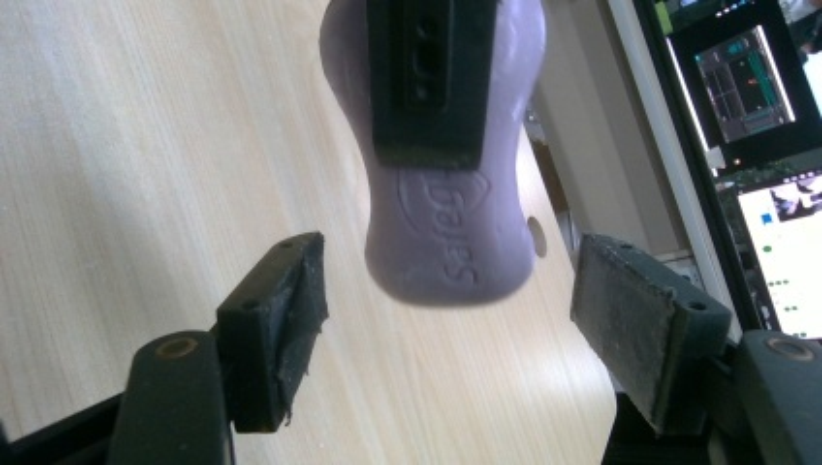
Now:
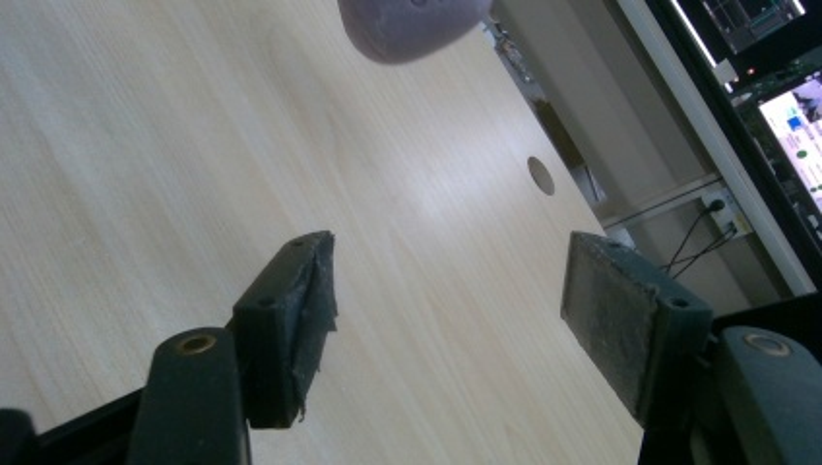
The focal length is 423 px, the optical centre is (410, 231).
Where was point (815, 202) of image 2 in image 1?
[770, 295]
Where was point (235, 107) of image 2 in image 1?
[266, 133]
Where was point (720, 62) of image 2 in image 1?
[712, 148]
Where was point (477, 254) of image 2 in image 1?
[466, 307]
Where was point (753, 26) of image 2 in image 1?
[747, 120]
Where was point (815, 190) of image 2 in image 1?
[772, 285]
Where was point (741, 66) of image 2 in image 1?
[730, 156]
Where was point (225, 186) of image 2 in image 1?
[244, 217]
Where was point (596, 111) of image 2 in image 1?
[590, 167]
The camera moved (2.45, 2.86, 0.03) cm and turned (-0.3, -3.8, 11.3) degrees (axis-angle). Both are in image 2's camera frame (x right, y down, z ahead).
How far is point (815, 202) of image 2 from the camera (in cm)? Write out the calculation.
Match in image 1: (770, 295)
Lens distortion: small
Without the rotation = (770, 295) rotated by (0.3, 3.8, -11.3) degrees = (827, 218)
Parallax in y = 218 - 202 = 16 px
Pixels from centre = 218 - 231 = -13 px
Depth = (focal length * move down - pixels from centre * move ahead) / parallax = (423 * 2.86 - (-13) * 0.03) / 16 = (1209.78 - (-0.39)) / 16 = 1210.17 / 16 = 75.6 cm
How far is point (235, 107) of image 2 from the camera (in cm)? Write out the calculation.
Match in image 1: (266, 133)
Lens distortion: small
Without the rotation = (266, 133) rotated by (0.3, 3.8, -11.3) degrees = (280, 160)
Parallax in y = 160 - 107 = 53 px
Pixels from centre = 160 - 231 = -71 px
Depth = (focal length * move down - pixels from centre * move ahead) / parallax = (423 * 2.86 - (-71) * 0.03) / 53 = (1209.78 - (-2.13)) / 53 = 1211.91 / 53 = 22.9 cm
